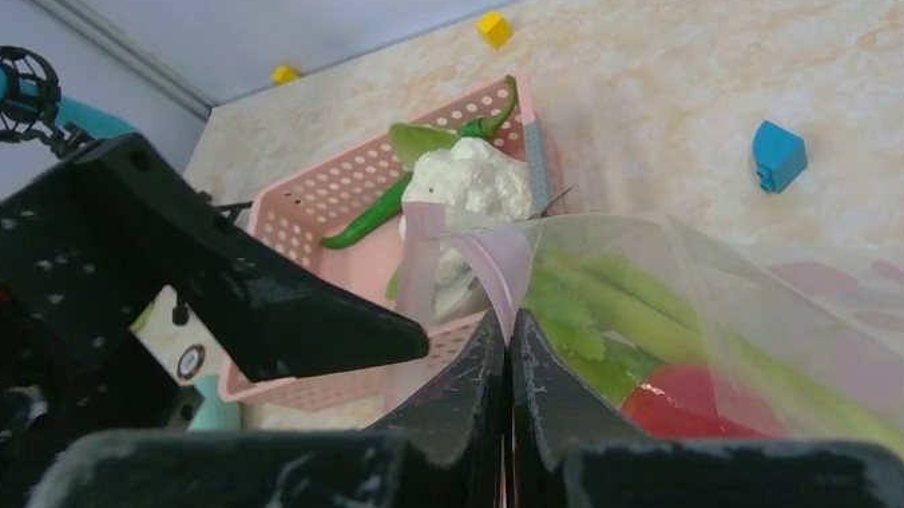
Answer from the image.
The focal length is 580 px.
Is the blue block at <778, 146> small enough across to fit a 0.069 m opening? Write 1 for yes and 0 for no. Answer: 1
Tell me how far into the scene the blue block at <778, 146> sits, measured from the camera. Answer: 15.1 in
